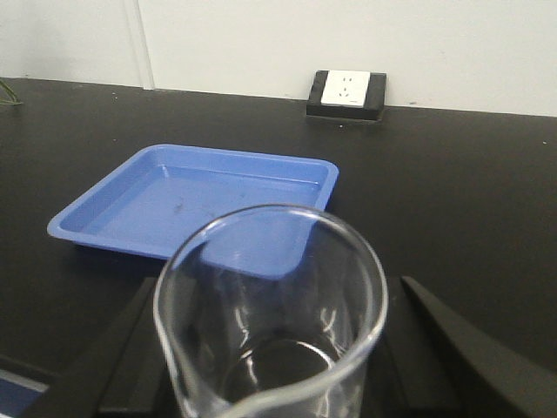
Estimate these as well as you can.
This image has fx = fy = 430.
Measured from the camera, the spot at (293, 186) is 0.645 m away.
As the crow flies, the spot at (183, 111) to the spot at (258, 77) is 0.185 m.
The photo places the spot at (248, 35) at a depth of 0.932 m.
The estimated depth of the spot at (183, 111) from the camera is 0.934 m.
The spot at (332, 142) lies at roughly 0.768 m from the camera.
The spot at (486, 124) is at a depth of 0.796 m.
